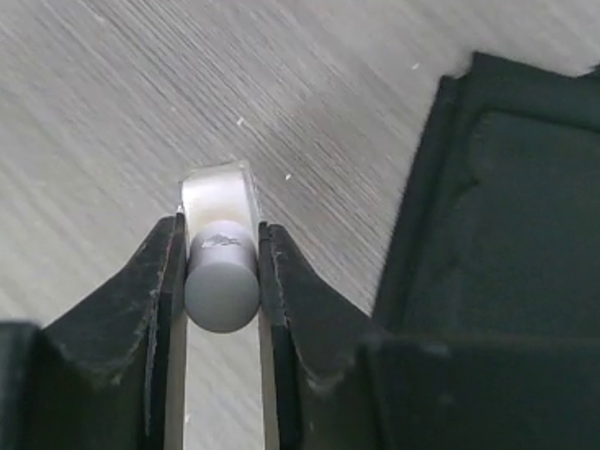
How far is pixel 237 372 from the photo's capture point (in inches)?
12.16

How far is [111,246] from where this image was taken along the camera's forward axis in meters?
0.305

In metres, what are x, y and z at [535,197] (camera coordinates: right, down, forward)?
(0.102, -0.013, 0.289)

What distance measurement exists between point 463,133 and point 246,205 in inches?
6.35

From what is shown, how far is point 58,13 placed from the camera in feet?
0.970

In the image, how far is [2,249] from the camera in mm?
305

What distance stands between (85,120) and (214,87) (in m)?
0.065

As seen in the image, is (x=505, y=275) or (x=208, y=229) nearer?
(x=208, y=229)

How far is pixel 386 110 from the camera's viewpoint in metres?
0.299

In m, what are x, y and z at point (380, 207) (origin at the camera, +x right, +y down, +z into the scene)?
(0.037, -0.009, 0.302)

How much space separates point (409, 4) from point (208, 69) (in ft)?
0.324

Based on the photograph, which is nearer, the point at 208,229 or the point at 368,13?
the point at 208,229

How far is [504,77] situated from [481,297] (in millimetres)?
96

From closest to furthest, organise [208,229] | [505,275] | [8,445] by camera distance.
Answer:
[8,445] < [208,229] < [505,275]

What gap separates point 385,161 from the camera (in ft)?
0.986

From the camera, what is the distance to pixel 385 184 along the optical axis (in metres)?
0.301

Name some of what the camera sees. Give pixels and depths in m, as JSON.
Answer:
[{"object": "pale cap", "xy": [221, 275], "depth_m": 0.126}]

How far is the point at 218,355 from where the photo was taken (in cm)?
30.9
